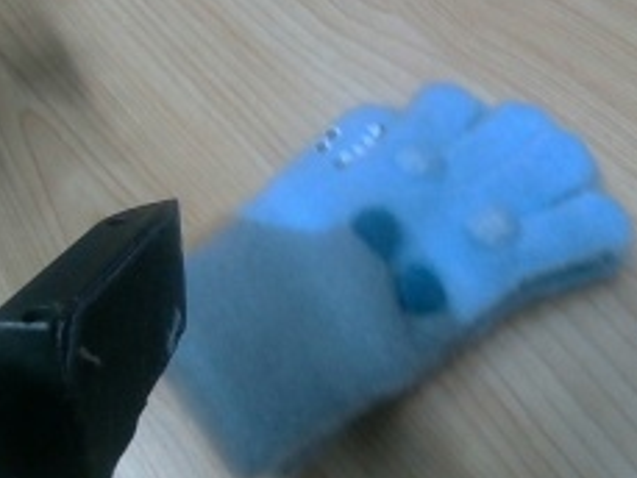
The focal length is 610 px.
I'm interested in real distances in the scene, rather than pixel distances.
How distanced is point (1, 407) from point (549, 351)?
0.442ft

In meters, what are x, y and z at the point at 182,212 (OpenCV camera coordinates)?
(-0.043, -0.009, 0.195)

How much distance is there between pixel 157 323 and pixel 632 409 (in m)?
0.125

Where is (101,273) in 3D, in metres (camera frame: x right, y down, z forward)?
(-0.027, 0.004, 0.076)

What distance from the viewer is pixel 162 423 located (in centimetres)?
16.5

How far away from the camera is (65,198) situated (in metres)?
0.202

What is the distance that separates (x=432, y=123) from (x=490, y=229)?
0.129ft

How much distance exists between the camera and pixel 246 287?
0.506ft

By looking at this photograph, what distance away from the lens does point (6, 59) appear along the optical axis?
0.235 metres

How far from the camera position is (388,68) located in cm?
21.5

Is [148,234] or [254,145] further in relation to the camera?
[254,145]

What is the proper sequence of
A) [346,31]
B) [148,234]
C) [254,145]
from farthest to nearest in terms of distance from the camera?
[346,31] > [254,145] > [148,234]

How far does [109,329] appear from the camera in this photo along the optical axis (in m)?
0.076

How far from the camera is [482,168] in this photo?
0.568ft

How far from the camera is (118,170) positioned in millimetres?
205

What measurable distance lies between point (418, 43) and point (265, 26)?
5.9cm

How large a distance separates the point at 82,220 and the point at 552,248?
144mm

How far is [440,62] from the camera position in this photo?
21.3 centimetres

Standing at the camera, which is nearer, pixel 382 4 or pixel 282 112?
pixel 282 112

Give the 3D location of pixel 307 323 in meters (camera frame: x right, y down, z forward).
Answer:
(-0.003, 0.021, 0.149)

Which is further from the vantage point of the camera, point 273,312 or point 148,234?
point 273,312

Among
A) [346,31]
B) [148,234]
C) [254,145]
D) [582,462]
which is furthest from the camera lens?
[346,31]
